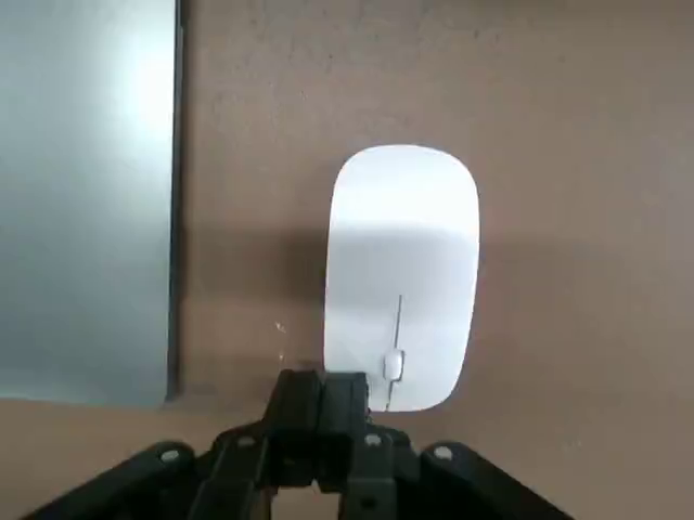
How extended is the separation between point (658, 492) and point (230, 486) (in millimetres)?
219

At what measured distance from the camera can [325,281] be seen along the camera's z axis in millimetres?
179

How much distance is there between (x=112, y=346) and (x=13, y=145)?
0.285 ft

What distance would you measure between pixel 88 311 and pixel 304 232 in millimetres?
96

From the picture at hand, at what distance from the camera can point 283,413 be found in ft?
0.371

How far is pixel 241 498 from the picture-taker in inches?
3.04

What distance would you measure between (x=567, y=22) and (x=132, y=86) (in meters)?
0.169

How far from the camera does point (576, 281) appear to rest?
18.0cm

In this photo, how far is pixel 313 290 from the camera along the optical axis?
17.9 centimetres

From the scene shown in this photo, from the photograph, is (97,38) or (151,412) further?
(151,412)

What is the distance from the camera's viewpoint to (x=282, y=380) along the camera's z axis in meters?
0.132

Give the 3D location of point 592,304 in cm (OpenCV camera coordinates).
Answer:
(10.6, 1.8, 18.2)

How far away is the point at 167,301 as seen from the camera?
6.81 inches

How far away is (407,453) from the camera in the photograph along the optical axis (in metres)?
0.101

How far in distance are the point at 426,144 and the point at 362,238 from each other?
1.86 inches

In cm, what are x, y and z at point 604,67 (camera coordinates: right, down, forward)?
(10.1, -7.8, 16.5)

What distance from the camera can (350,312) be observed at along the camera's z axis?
16.6cm

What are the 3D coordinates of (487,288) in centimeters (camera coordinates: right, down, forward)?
(5.9, 1.0, 18.0)

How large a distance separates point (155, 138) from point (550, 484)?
0.233 metres

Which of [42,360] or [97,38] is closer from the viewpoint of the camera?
[97,38]

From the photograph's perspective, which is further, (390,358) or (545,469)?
(545,469)
